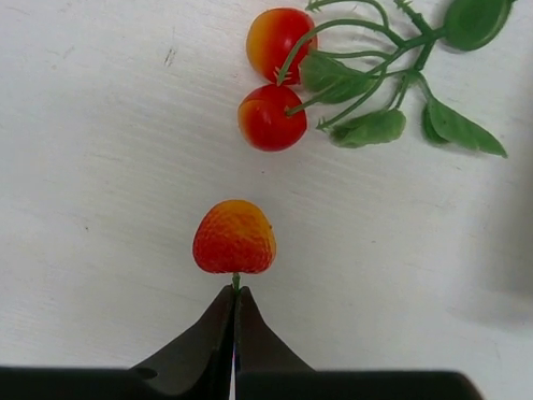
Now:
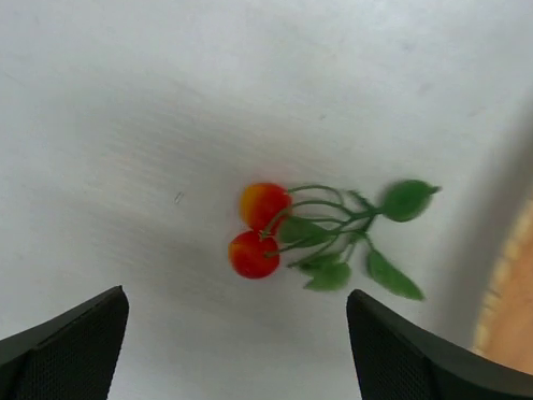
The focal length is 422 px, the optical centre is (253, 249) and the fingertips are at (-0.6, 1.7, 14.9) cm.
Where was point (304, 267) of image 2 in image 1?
[340, 128]
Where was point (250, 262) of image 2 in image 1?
[269, 128]
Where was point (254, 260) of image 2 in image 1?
[273, 124]
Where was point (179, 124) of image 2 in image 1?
out of view
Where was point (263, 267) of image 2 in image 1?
[286, 131]
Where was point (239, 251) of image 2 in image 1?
[253, 114]
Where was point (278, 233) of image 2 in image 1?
[302, 78]
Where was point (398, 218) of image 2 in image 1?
[465, 44]
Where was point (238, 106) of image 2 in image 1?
out of view
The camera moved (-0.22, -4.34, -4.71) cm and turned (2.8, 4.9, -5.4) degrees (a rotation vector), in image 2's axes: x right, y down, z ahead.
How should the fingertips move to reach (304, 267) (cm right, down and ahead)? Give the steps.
Same point in image 1: (340, 128)
Lens distortion: small
With the camera's turn undone = (340, 128) rotated by (-2.8, -4.9, 5.4) degrees = (312, 158)
Disparity in y = 158 - 267 = -109 px
Pixels from centre = 158 - 249 = -91 px
Depth = (focal length * move down - pixels from centre * move ahead) / disparity = (422 * (-4.34) - (-91) * (-4.71)) / (-109) = (-1831.48 - 428.61) / (-109) = -2260.09 / (-109) = 20.7 cm
Right of the camera = (x - centre x) * depth / focal length = (304 - 253) * 20.7 / 422 = 2.5 cm
Down from the camera = (y - centre y) * depth / focal length = (267 - 249) * 20.7 / 422 = 0.9 cm
Offset = (right, down, depth) - fingertips = (2.5, 0.9, 20.7) - (-0.6, 1.7, 14.9) = (3.1, -0.8, 5.8) cm
Would the fingertips close on that exact spot? no
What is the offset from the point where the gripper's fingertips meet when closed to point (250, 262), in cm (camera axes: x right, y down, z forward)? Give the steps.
Same point in image 1: (269, 128)
Lens distortion: small
With the camera's turn undone = (269, 128) rotated by (-2.8, -4.9, 5.4) degrees = (243, 150)
Disparity in y = 150 - 262 = -112 px
Pixels from centre = 150 - 249 = -99 px
Depth = (focal length * move down - pixels from centre * move ahead) / disparity = (422 * (-4.34) - (-99) * (-4.71)) / (-112) = (-1831.48 - 466.29) / (-112) = -2297.77 / (-112) = 20.5 cm
Right of the camera = (x - centre x) * depth / focal length = (250 - 253) * 20.5 / 422 = -0.1 cm
Down from the camera = (y - centre y) * depth / focal length = (262 - 249) * 20.5 / 422 = 0.6 cm
Offset = (right, down, depth) - fingertips = (-0.1, 0.6, 20.5) - (-0.6, 1.7, 14.9) = (0.5, -1.1, 5.6) cm
Would the fingertips close on that exact spot? no
